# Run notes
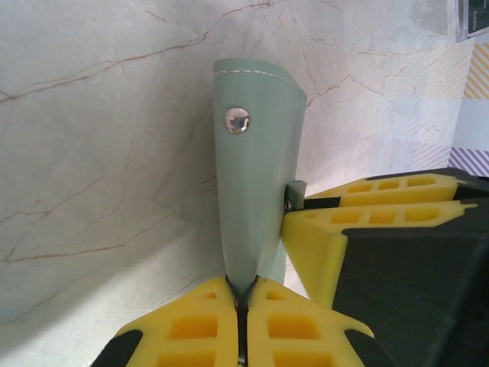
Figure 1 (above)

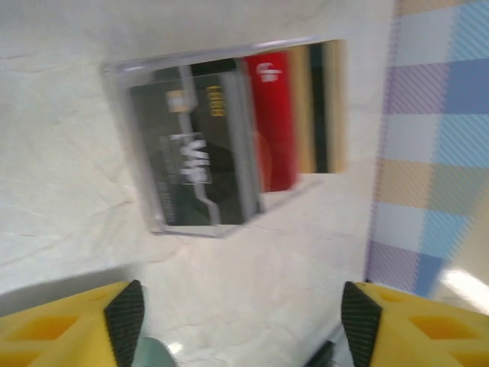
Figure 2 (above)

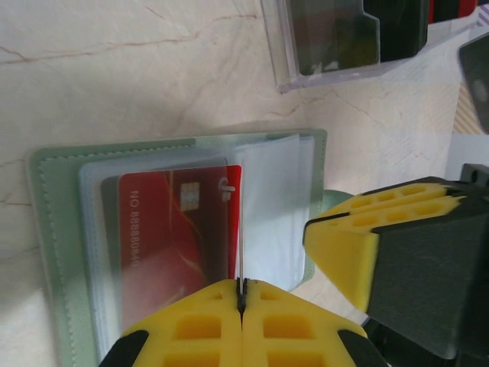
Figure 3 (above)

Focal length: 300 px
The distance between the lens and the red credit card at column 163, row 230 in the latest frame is 111 millimetres.
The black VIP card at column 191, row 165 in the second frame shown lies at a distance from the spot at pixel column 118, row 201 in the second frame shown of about 49 millimetres.
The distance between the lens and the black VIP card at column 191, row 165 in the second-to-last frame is 169 millimetres.
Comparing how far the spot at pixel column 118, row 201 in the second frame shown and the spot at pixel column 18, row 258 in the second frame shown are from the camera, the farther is the spot at pixel column 118, row 201 in the second frame shown.
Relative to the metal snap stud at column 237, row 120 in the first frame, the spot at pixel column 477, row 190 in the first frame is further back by 28 millimetres.
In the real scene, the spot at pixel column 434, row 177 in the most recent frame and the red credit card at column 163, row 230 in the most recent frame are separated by 136 millimetres, point to point.
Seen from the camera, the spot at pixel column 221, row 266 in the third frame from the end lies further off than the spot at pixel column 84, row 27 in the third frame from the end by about 61 millimetres.
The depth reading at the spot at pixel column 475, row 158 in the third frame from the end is 541 millimetres.
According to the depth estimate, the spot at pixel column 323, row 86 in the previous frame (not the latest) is 190 millimetres from the camera.
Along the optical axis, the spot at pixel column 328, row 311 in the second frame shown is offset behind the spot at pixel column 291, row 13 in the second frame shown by 192 millimetres.
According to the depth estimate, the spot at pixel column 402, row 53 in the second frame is 557 millimetres from the camera.
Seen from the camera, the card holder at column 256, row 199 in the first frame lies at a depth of 81 millimetres.
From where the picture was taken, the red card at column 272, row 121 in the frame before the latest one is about 183 millimetres away.
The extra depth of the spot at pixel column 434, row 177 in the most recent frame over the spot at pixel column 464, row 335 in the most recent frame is 41 millimetres.
